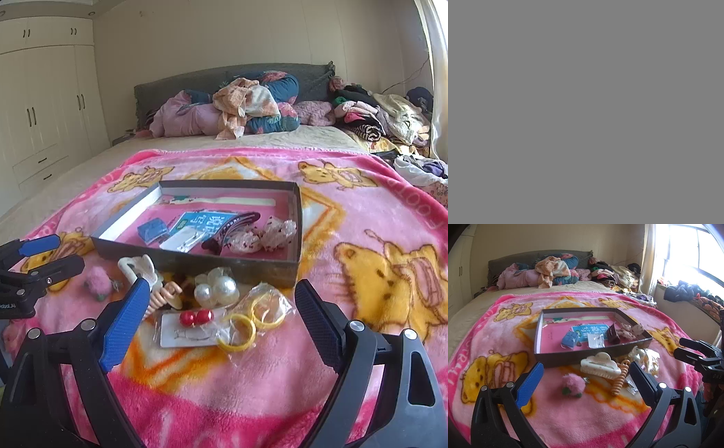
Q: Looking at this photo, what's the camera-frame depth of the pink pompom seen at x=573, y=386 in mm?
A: 143 millimeters.
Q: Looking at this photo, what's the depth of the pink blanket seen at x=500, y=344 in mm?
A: 228 millimeters.
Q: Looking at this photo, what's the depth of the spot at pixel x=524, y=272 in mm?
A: 943 millimeters.
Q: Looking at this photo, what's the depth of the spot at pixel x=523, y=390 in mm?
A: 64 millimeters.
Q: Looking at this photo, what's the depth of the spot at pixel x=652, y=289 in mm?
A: 1518 millimeters.
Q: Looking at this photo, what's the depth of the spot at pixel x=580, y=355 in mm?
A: 199 millimeters.
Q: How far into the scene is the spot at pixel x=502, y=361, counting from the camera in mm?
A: 176 millimeters.
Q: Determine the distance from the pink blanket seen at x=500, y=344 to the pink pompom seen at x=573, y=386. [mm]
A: 246 millimeters.
